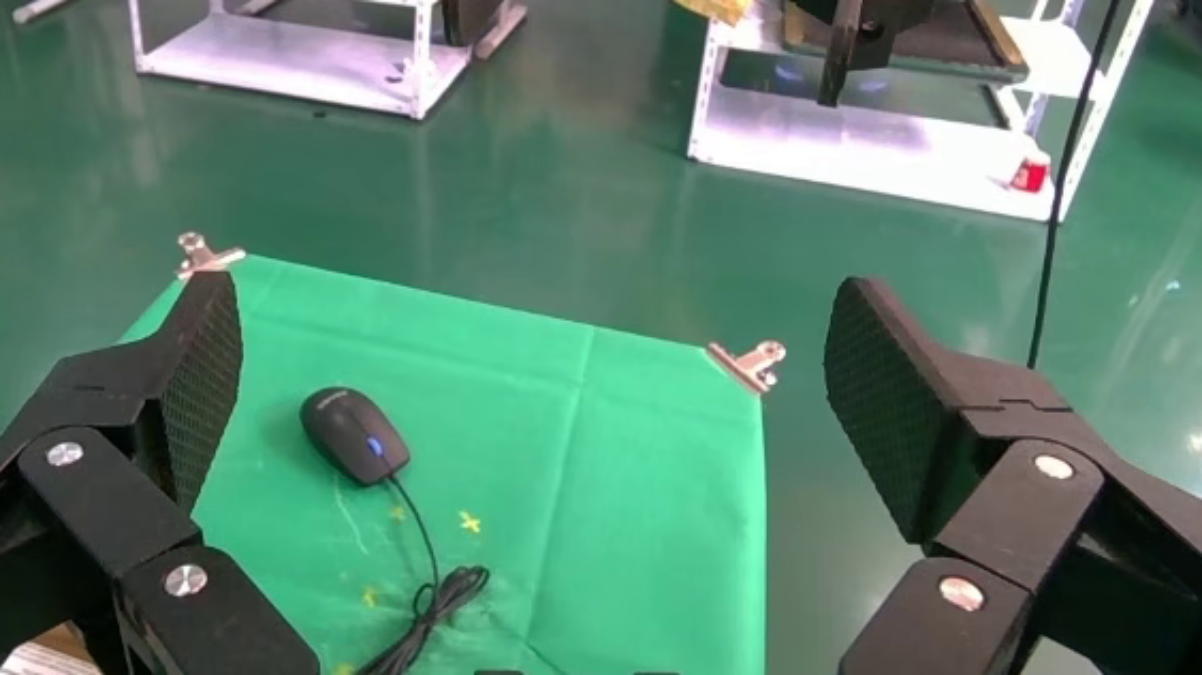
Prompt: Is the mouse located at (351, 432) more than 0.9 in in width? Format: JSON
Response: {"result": true}

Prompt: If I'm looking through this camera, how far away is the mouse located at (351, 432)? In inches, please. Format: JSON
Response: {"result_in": 28.5}

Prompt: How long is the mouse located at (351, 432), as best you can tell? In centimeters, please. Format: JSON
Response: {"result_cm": 8.6}

